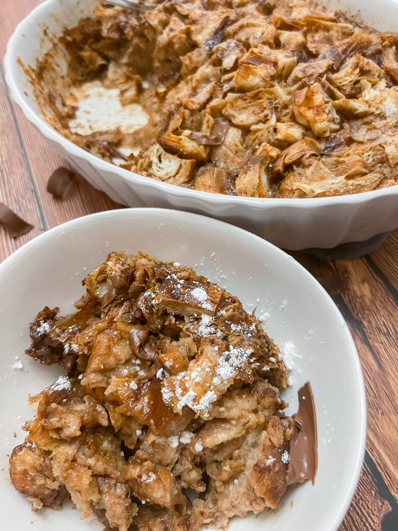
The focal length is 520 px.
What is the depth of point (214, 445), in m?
0.208
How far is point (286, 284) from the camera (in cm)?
25.3
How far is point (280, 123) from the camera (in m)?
0.283
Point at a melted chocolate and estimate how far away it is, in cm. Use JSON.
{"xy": [303, 440], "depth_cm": 22.0}
